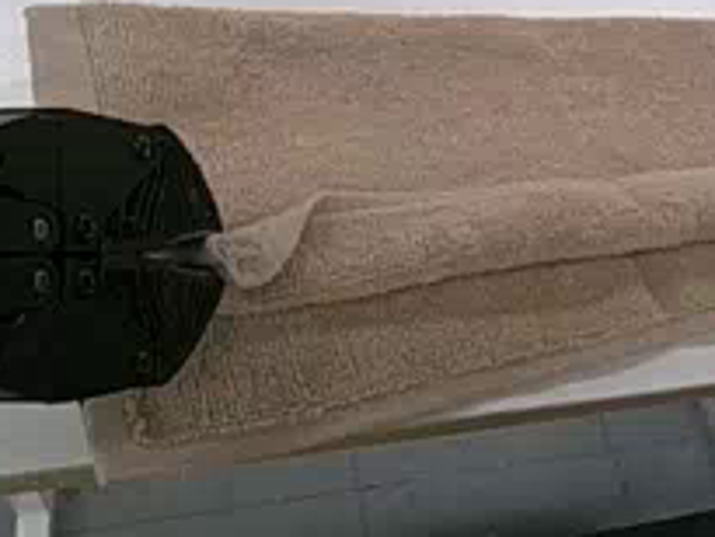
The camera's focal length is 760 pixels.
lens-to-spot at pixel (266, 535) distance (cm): 100
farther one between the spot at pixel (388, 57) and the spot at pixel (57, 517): spot at pixel (57, 517)
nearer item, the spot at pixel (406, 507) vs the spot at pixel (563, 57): spot at pixel (563, 57)
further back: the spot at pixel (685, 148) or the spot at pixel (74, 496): spot at pixel (74, 496)
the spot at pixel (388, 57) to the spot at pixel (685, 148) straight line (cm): 14
